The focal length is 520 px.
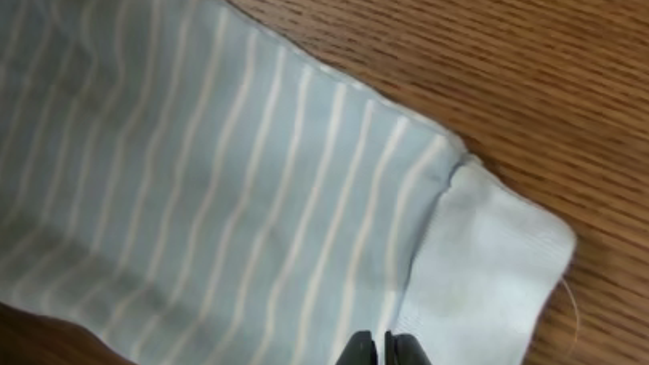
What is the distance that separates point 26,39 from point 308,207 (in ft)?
0.342

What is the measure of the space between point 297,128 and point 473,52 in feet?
0.163

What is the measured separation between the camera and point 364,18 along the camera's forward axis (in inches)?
5.24

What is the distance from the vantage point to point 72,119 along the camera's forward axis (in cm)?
16.4

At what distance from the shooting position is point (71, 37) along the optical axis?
0.164 m

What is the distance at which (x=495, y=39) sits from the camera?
0.400 ft

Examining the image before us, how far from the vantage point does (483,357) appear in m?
0.123

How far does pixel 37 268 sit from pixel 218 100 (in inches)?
3.08

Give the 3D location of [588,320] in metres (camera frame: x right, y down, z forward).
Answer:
(0.063, 0.033, 0.117)

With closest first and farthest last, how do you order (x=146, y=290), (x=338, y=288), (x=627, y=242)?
1. (x=627, y=242)
2. (x=338, y=288)
3. (x=146, y=290)

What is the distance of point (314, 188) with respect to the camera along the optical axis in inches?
5.44

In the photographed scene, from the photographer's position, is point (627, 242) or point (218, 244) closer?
point (627, 242)

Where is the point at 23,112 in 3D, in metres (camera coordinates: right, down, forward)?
(-0.091, -0.022, 0.170)

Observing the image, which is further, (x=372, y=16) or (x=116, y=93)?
(x=116, y=93)

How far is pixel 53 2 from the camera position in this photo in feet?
0.542

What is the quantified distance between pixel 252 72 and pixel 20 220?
0.088 m

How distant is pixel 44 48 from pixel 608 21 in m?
0.160

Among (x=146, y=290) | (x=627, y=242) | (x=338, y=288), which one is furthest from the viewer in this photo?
(x=146, y=290)

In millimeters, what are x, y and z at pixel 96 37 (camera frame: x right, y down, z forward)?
(-66, -43, 161)

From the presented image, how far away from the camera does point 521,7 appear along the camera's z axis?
120mm

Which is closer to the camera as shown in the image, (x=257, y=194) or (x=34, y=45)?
(x=257, y=194)

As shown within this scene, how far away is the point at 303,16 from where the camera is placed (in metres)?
0.139

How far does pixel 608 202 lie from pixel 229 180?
3.84 inches
